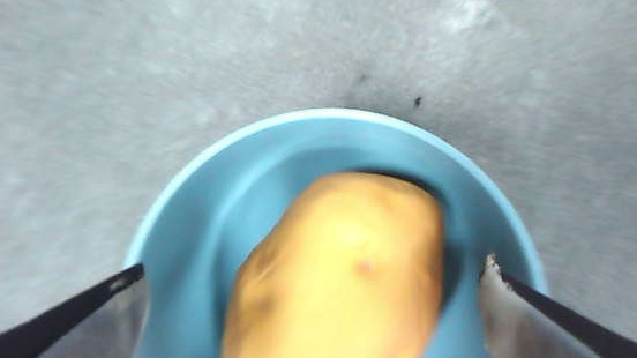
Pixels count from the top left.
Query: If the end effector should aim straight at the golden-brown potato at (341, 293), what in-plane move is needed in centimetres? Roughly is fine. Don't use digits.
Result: right: one centimetre, down: one centimetre
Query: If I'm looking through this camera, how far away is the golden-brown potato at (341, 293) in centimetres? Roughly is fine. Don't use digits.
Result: fifteen centimetres
